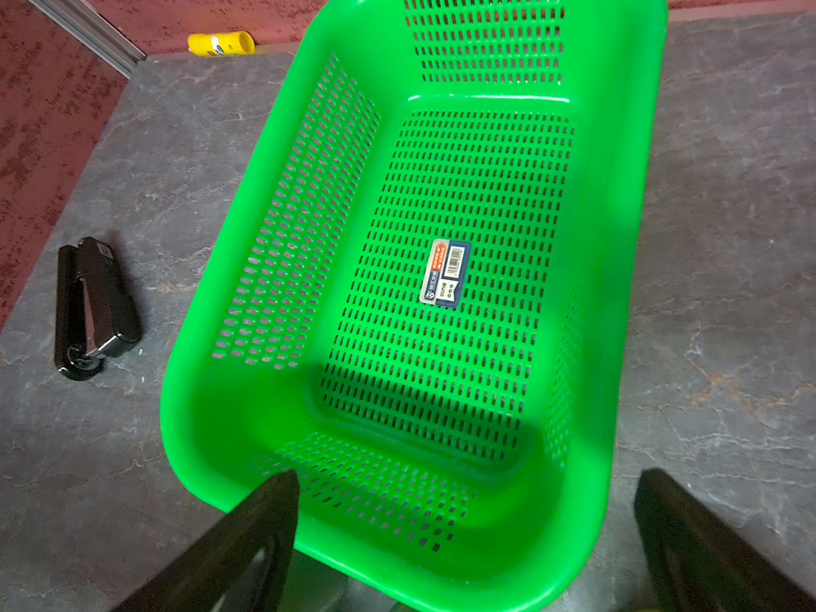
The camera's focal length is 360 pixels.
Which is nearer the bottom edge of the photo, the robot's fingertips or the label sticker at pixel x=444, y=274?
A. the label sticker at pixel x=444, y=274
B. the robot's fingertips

B

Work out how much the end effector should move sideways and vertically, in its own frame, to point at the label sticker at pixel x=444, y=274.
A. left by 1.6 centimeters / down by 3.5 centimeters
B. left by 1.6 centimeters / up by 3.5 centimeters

A

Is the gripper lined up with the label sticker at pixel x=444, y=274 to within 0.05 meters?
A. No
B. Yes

B

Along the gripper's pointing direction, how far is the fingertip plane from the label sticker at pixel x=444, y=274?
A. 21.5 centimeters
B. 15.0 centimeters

A

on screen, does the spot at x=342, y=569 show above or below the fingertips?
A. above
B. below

B

